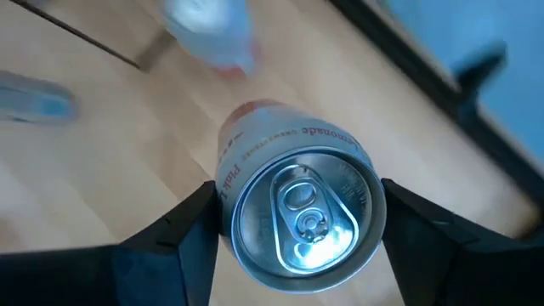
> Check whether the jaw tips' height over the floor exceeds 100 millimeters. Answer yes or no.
Yes
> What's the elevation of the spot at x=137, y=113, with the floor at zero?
About 0 millimeters
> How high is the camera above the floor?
About 324 millimeters
